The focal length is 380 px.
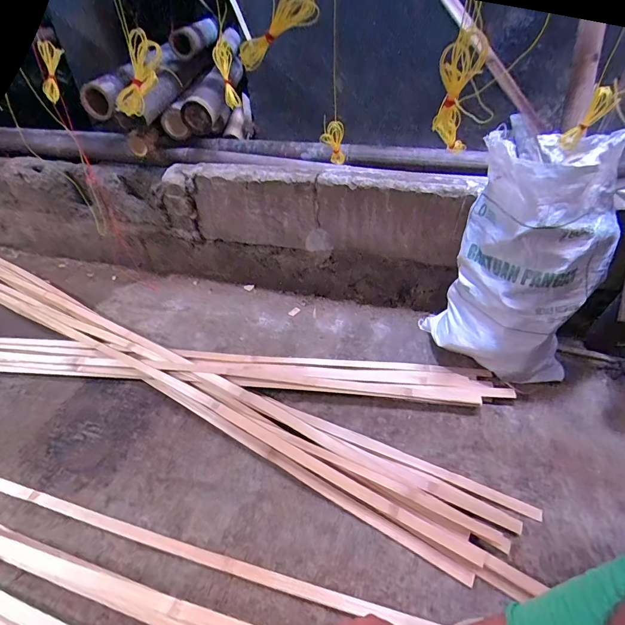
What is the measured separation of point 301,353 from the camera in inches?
36.72

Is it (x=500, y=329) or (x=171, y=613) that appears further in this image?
(x=500, y=329)

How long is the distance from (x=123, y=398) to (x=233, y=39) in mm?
972

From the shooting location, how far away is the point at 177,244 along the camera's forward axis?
110.9 centimetres

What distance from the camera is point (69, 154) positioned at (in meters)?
1.080

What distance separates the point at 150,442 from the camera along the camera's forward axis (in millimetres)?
766

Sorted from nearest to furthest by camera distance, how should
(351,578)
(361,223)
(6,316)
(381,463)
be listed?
1. (351,578)
2. (381,463)
3. (361,223)
4. (6,316)

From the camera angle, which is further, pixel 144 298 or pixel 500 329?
pixel 144 298

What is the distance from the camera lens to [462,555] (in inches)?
22.89

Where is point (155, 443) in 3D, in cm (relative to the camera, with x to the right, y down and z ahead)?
(-31.9, 26.5, 76.5)

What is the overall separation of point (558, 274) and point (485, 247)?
13.2cm

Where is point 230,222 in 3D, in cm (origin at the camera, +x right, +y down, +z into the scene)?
(-21.9, -24.2, 101.4)

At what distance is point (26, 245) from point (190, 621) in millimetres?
1317

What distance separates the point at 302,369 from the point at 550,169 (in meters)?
0.588

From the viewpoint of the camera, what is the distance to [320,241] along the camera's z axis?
981 mm

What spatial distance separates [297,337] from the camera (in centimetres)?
97.3

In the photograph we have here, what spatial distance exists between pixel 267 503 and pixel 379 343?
45.7 cm

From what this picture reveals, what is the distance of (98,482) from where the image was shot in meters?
0.711

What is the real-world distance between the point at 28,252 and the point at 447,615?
1.530 meters

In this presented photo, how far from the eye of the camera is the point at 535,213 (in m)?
0.625

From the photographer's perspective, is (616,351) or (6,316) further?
(6,316)

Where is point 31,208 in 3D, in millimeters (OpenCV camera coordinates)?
(-897, -333, 1207)

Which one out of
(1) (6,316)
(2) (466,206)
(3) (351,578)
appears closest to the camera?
(3) (351,578)
